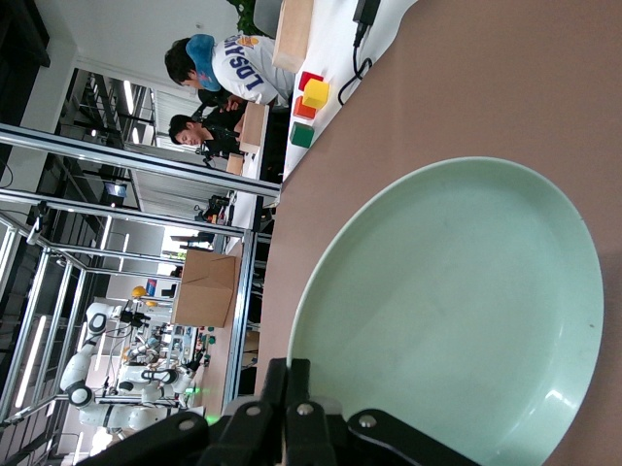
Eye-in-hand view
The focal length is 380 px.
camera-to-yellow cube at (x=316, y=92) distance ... 0.933 m
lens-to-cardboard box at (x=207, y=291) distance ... 2.053 m
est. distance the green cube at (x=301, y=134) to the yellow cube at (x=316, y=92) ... 0.108 m
